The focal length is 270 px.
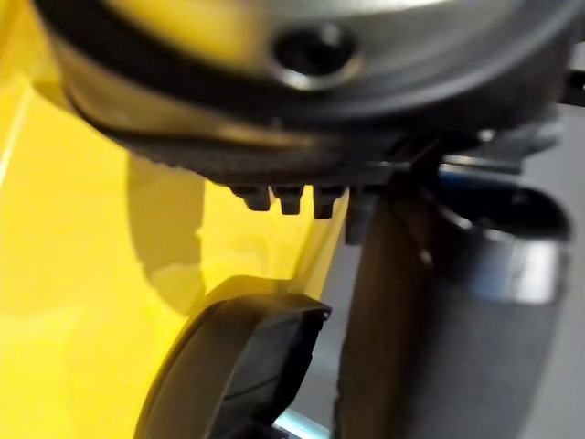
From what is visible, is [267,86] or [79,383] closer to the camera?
[267,86]

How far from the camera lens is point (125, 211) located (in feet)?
0.395

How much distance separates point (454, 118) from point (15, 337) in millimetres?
148

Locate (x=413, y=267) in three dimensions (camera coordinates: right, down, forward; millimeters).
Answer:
(18, 5, 46)

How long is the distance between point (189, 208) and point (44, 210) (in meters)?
0.070

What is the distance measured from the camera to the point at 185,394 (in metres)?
0.166

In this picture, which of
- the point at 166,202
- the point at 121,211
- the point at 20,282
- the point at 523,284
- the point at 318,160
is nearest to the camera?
the point at 523,284

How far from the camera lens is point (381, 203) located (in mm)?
60

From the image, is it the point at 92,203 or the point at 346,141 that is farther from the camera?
the point at 92,203

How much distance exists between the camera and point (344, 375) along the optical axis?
0.218ft

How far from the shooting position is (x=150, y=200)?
0.430 feet

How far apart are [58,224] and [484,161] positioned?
0.424 ft

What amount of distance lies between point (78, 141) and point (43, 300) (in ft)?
0.197

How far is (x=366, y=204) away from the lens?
9.0 cm

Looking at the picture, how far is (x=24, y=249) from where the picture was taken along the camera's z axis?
89 millimetres

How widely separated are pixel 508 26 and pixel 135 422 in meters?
0.238

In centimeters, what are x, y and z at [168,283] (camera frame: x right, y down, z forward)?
(-8.0, 2.7, 15.8)

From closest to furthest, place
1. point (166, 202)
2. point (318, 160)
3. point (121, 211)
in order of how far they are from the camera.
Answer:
point (318, 160)
point (121, 211)
point (166, 202)

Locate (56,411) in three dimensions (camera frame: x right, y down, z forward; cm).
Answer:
(-11.1, 7.7, 11.8)

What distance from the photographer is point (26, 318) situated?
0.096 metres

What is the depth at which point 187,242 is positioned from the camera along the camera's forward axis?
16.3 centimetres

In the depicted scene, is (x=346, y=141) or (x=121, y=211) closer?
(x=346, y=141)

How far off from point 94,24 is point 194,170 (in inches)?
1.38
